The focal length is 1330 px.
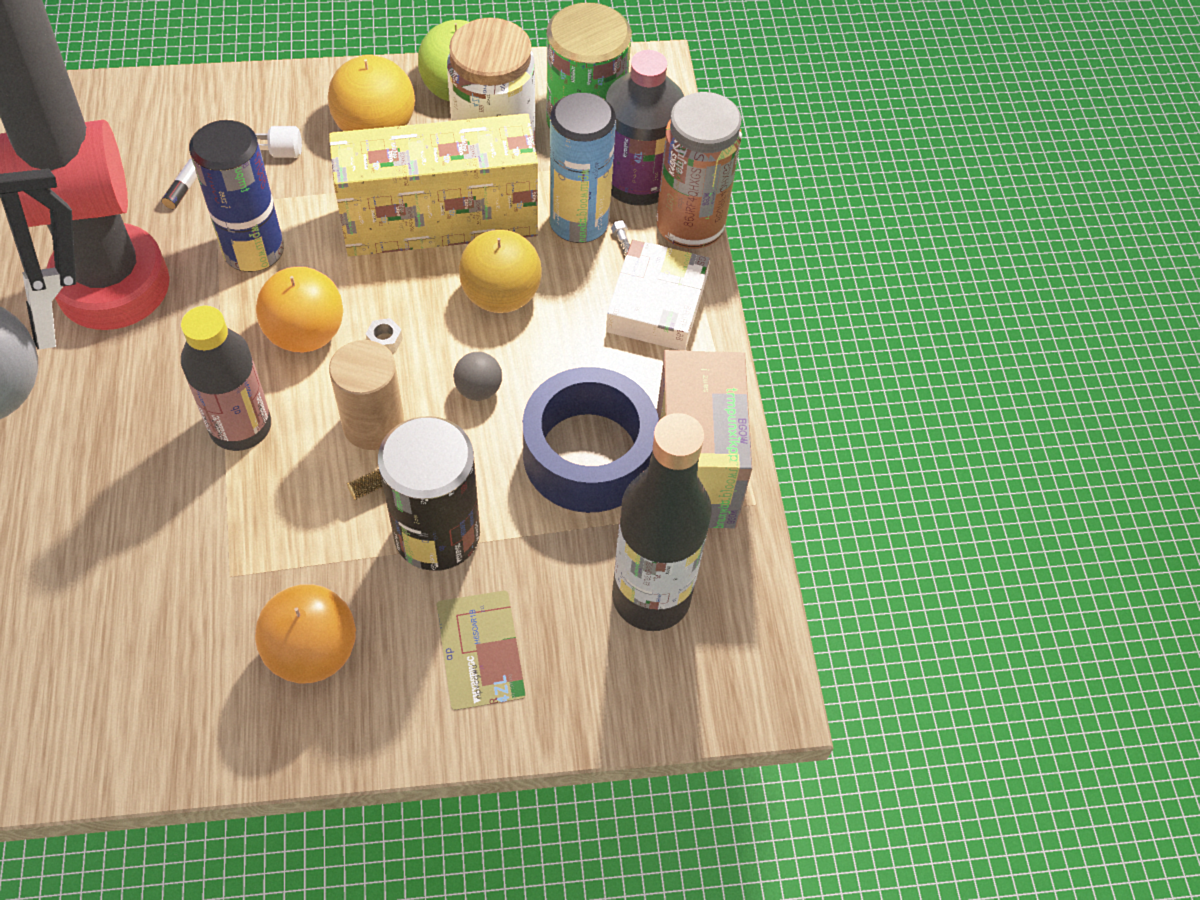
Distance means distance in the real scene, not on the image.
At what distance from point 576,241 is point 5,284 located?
1.596ft

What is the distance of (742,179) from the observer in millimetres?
2166

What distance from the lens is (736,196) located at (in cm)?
214.7

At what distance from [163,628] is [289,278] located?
29.1cm

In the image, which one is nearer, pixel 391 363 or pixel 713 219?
pixel 391 363

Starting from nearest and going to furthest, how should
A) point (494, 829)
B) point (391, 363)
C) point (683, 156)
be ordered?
point (391, 363) → point (683, 156) → point (494, 829)

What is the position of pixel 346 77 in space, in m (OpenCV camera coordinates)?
(-0.223, -0.328, 1.170)

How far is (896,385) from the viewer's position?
77.53 inches

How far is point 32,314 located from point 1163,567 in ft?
5.19

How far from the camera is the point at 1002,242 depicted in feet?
6.95

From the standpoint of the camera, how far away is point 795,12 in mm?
2375

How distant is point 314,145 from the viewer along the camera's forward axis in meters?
1.22

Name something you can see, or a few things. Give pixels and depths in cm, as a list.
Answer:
- can (237, 194): 105.4 cm

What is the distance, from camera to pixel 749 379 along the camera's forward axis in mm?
1104

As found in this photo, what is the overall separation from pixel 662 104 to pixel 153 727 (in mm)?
632

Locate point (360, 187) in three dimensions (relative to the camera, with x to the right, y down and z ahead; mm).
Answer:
(-195, -214, 1081)

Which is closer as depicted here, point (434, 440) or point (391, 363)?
point (434, 440)

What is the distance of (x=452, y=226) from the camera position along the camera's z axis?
114.1cm
